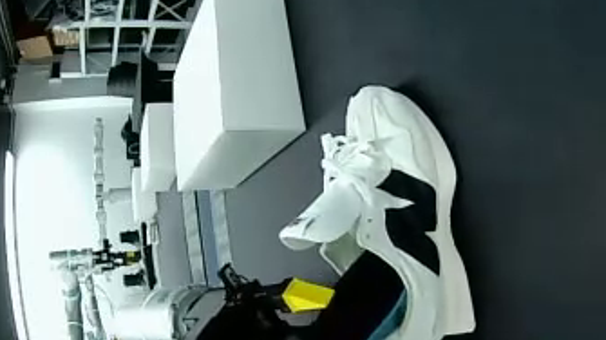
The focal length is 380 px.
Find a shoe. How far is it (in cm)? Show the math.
Location: (389, 172)
Endpoints: (326, 136), (458, 332)
Apparent size = √((458 - 326)² + (332 - 136)²) = 236 px
Real size ≈ 24.4 cm
Depth = focal length · real size / apparent size = 380 · 24.4 / 236 = 39.3 cm
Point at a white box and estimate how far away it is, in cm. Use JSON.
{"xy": [236, 85], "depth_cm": 53.9}
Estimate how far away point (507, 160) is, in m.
0.309
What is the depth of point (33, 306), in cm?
365.0
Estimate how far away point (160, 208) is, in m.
2.100
